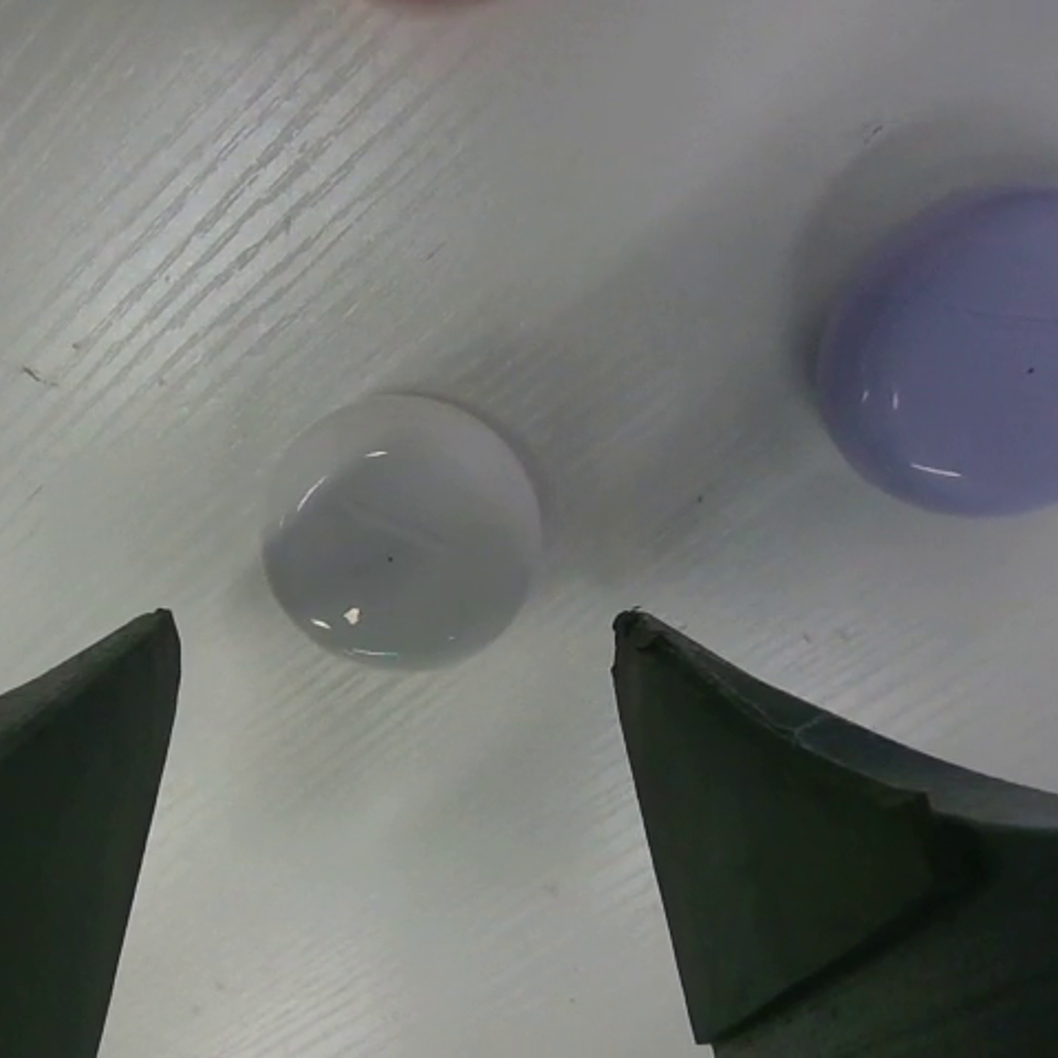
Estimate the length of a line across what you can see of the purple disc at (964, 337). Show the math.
True size ≈ 4.6 cm
Edge pixels: (964, 197), (964, 512)
Size in the image = 512 − 197 = 315 px
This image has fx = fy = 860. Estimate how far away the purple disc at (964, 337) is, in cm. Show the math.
Depth = focal length × true size ÷ size in the image = 860 × 4.6 ÷ 315 = 12.6 cm
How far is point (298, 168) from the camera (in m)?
0.142
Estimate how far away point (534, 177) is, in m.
0.138
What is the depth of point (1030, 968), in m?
0.056
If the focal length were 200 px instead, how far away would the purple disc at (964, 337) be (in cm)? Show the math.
Depth = focal length × true size ÷ size in the image = 200 × 4.6 ÷ 315 = 2.9 cm
